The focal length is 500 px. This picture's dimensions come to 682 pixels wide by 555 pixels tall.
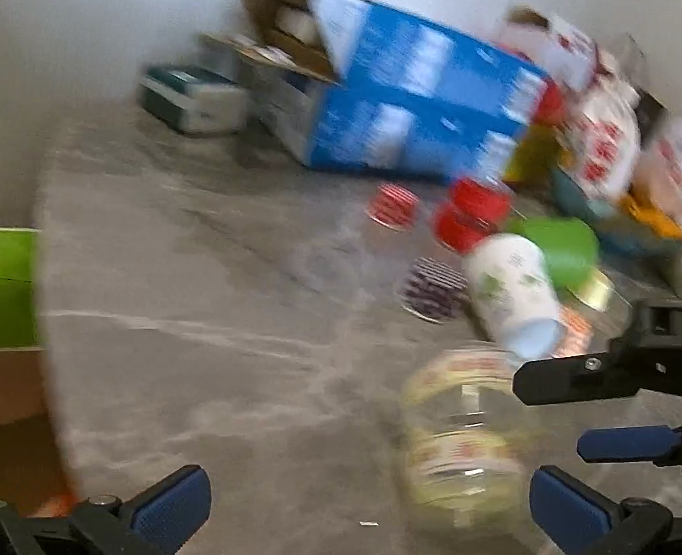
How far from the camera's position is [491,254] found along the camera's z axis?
363 mm

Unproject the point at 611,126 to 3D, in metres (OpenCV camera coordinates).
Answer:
(0.368, -0.225, 0.598)

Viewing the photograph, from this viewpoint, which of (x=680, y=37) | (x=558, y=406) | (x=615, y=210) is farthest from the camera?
(x=680, y=37)

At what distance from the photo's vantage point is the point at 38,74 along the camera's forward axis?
21.35 inches

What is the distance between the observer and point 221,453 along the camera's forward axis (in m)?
0.22

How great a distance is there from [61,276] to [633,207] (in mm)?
660

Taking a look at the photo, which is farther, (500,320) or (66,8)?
(66,8)

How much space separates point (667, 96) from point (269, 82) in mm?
907

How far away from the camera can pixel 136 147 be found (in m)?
0.50

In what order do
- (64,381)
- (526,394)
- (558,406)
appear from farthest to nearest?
(558,406), (64,381), (526,394)

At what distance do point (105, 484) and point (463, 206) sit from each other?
1.277 feet

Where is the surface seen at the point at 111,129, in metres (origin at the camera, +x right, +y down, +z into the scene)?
(-0.274, -0.186, 0.536)

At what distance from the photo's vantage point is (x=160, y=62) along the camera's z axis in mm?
628

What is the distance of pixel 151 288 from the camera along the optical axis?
0.31m

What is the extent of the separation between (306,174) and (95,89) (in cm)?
34.6

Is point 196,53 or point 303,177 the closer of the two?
point 303,177

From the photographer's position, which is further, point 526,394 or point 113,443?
point 113,443

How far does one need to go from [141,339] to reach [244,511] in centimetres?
12.3

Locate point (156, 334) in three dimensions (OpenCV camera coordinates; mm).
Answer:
(-109, 31, 277)

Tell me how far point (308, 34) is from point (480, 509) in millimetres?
572

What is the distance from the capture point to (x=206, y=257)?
356 mm

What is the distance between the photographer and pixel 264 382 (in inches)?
10.53

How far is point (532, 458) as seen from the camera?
270mm
